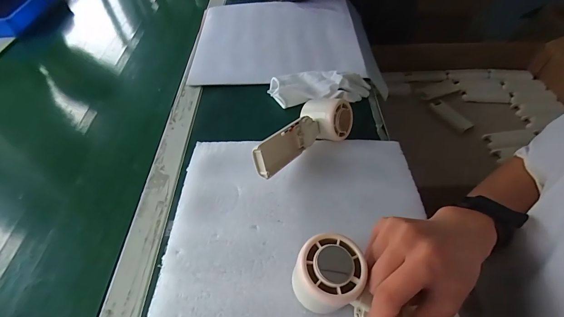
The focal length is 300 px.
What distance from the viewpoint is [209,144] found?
409 mm

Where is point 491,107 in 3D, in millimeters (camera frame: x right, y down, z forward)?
(497, -121, 712)

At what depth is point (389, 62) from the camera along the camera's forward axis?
2.550 feet

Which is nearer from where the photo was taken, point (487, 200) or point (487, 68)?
point (487, 200)

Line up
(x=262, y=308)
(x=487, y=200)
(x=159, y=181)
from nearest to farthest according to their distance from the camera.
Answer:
(x=262, y=308), (x=487, y=200), (x=159, y=181)

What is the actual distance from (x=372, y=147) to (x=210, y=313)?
0.28 meters

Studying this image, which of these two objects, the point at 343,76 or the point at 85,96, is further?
the point at 85,96

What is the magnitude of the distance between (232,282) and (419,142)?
55.0 cm

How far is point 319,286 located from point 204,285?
117 millimetres

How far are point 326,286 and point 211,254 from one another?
0.423 ft

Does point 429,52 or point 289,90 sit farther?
point 429,52

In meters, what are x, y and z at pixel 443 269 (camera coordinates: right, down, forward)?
(0.116, 0.080, 0.215)

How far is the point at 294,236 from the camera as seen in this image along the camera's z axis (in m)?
0.32

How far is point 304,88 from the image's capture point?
487mm

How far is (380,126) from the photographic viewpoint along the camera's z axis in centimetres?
46.2

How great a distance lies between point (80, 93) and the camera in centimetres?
127.5

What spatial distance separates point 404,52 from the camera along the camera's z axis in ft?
2.50

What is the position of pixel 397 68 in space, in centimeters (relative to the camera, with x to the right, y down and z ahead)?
(30.7, -23.9, 79.7)

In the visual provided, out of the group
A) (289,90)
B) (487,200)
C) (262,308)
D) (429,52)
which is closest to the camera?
(262,308)

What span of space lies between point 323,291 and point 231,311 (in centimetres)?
9.3

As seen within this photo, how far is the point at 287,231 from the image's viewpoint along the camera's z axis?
0.32 meters

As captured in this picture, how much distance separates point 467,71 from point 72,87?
1451mm

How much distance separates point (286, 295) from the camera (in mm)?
276
